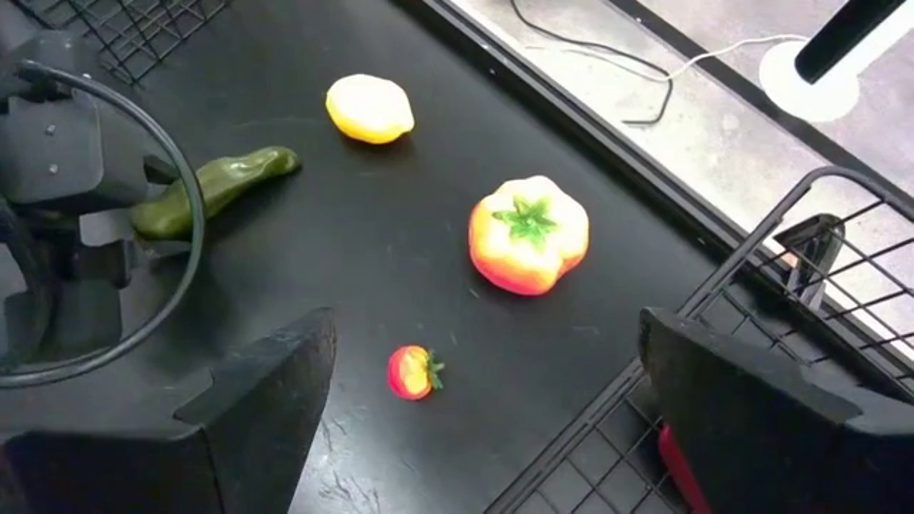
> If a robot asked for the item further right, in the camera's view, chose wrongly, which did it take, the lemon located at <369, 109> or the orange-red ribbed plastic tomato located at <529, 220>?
the lemon
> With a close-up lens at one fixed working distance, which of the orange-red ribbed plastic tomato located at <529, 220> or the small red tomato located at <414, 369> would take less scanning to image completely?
the small red tomato
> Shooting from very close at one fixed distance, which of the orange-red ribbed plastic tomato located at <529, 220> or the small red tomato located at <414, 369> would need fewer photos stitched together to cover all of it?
the small red tomato
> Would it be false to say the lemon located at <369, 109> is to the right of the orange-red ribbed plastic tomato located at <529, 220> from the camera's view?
yes
